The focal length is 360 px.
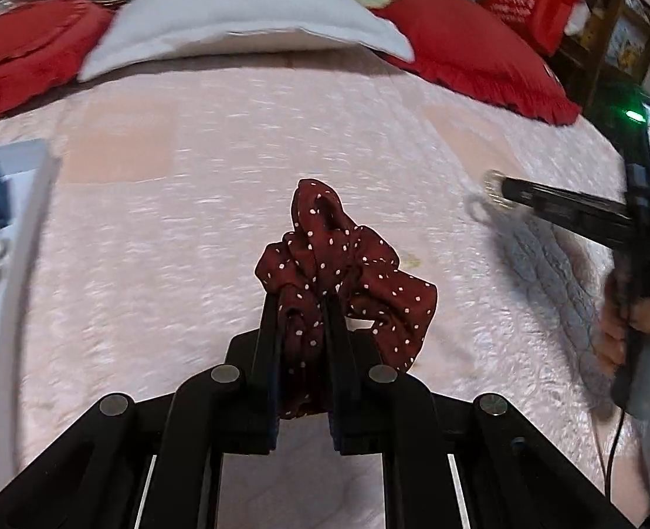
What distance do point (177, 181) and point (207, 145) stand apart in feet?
0.173

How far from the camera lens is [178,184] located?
27.4 centimetres

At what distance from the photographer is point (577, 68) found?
0.819 m

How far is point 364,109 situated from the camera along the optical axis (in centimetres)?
38.1

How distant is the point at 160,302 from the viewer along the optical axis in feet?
0.709

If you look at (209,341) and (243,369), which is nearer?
(243,369)

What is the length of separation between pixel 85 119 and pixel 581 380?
53.2 cm

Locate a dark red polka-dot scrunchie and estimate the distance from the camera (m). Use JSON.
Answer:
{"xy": [352, 272], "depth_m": 0.129}

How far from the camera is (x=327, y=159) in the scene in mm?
321

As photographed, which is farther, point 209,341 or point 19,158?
point 19,158

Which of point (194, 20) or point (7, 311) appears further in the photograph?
point (194, 20)

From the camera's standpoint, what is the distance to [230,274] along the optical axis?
239 millimetres

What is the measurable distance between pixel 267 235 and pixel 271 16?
0.924 feet

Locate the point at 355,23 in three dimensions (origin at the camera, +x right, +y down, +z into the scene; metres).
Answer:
(0.043, -0.294, 0.373)

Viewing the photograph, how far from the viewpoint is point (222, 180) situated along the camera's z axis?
0.935 ft

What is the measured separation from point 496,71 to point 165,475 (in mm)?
592

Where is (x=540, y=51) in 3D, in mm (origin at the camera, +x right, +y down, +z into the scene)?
(706, -639, 848)

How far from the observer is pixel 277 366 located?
86 millimetres

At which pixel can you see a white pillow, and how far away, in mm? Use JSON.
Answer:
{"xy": [240, 13], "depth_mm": 342}

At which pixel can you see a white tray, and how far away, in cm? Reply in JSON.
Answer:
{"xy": [29, 213], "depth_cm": 20.8}
